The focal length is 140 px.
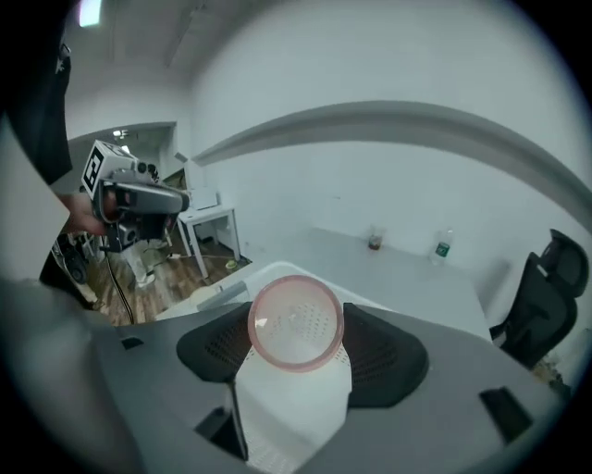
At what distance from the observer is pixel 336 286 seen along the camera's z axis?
0.216m

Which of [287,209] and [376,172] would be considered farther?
[287,209]

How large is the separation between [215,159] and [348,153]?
1.742 meters

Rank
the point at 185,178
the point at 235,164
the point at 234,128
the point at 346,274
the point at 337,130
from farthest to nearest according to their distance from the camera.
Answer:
the point at 185,178 → the point at 235,164 → the point at 234,128 → the point at 337,130 → the point at 346,274

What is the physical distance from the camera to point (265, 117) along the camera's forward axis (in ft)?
2.543

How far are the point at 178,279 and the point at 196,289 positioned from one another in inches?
16.07

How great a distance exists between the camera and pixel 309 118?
73.1 centimetres

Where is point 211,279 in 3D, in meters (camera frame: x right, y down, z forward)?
(-1.054, 0.523, 1.565)

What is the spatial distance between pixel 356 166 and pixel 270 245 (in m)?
1.069

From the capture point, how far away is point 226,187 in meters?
1.622

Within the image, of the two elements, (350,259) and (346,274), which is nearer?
(346,274)

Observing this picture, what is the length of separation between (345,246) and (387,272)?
268mm

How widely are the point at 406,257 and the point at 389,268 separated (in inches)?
7.33

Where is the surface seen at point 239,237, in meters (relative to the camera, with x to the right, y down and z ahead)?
(-0.762, 0.003, 1.813)

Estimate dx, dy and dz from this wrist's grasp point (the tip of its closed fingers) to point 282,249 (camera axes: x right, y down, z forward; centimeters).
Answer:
(-6.2, 1.1, 62.5)

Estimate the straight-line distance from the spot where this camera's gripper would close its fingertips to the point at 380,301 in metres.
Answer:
0.460

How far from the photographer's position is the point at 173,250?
2101 mm

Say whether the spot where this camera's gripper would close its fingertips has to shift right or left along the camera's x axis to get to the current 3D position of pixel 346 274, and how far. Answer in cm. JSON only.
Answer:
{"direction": "right", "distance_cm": 21.7}

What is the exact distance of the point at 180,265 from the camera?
69.22 inches

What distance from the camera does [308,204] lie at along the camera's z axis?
1.010 metres

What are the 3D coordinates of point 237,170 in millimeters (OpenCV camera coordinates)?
(-638, -726, 1385)

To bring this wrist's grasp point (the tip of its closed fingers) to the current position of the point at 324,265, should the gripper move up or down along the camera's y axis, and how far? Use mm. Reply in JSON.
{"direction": "down", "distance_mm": 72}

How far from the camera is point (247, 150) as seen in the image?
46.95 inches

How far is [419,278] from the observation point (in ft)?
1.620

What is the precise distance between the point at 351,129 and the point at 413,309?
3.007 ft

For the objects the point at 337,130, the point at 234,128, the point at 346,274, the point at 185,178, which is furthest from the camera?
the point at 185,178

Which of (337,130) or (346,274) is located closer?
(346,274)
